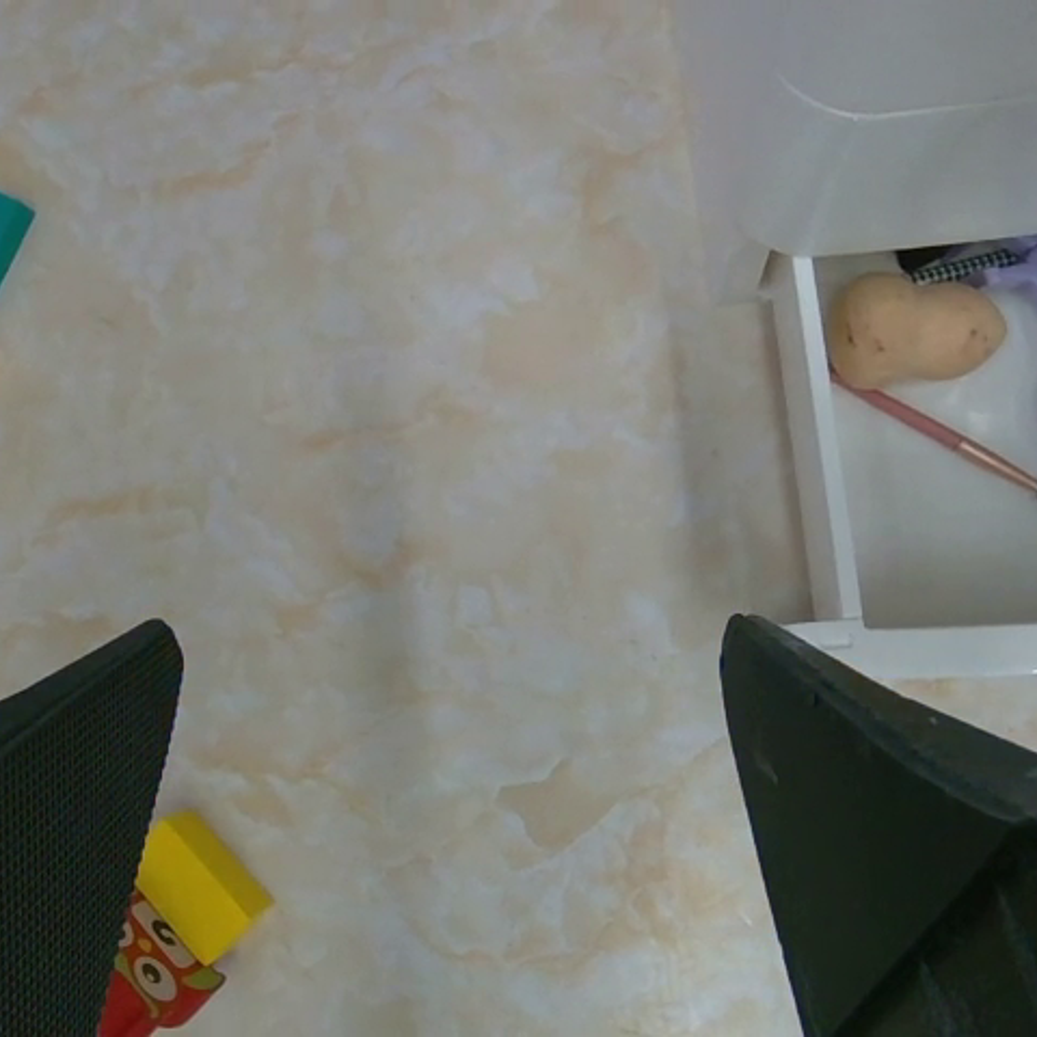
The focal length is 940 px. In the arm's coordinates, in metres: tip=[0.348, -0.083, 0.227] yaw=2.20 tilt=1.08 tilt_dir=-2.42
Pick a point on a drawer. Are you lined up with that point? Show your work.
Drawer: pixel (815, 476)
Going straight down, the gripper lands at: (549, 683)
Offset right in the image ≈ 0.087 m
Offset up in the image ≈ 0.059 m
Image right, in the arm's axes = (cos(yaw), sin(yaw)) = (cos(2.20), sin(2.20)) = (-0.589, 0.808)
Image up, in the arm's axes = (-sin(yaw), cos(yaw)) = (-0.808, -0.589)
Move = offset right × image right + offset up × image up = 0.087 × (-0.589, 0.808) + 0.059 × (-0.808, -0.589) = (-0.099, 0.036) m
New position = tip + move = (0.348, -0.083) + (-0.099, 0.036) = (0.249, -0.047) m
Distance to move = √((-0.099)² + 0.036²) = 0.105 m
Lined up (within 0.02 m)? 0.105 ≥ 0.02, so no
